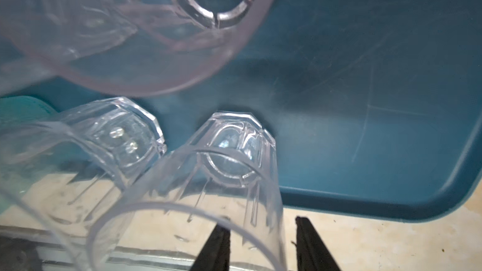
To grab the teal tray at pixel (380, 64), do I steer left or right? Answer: I'd say right.
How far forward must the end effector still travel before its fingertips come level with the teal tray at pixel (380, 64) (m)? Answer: 0.074 metres from the fingertips.
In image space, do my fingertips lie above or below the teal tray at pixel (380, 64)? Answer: The fingertips appear below the teal tray at pixel (380, 64) in the photo.
